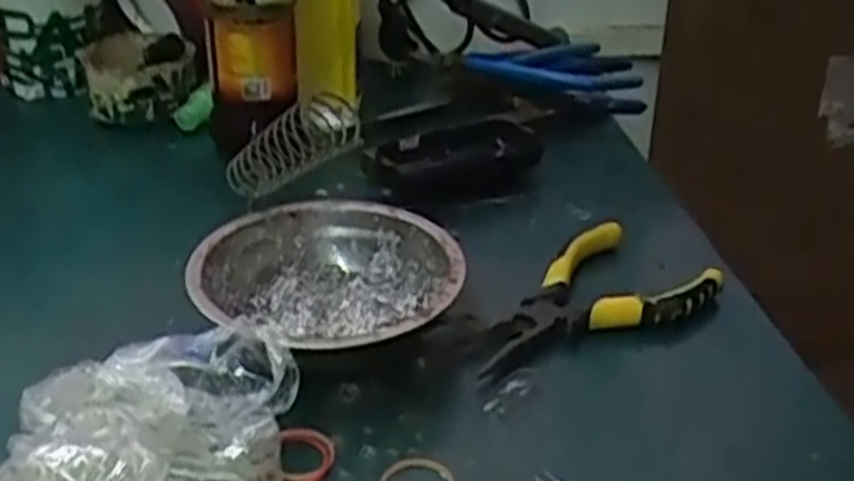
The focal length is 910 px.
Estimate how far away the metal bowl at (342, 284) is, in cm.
44.3
